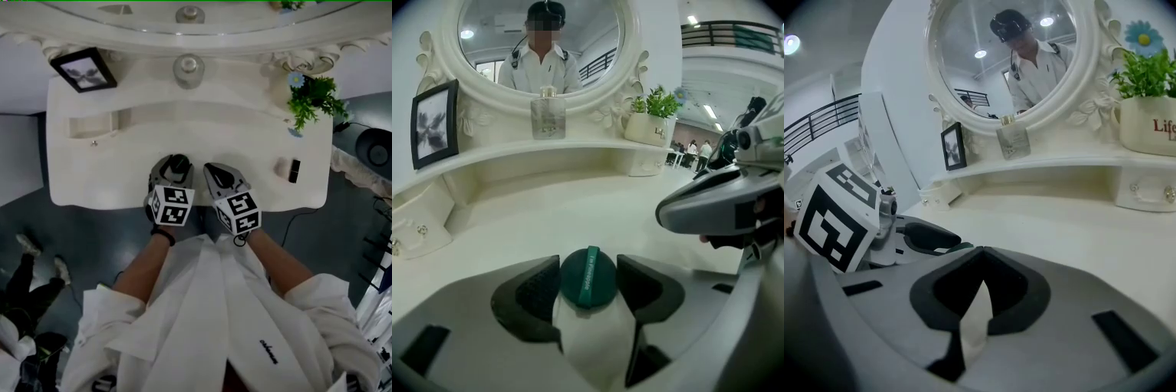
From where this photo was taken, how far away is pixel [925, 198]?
38.7 cm

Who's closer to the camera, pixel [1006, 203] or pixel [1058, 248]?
pixel [1058, 248]

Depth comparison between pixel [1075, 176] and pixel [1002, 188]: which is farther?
pixel [1002, 188]

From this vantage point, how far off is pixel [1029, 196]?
26.6 cm

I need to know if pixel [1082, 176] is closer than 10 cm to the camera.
no

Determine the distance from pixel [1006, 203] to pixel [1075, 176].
19.1 cm

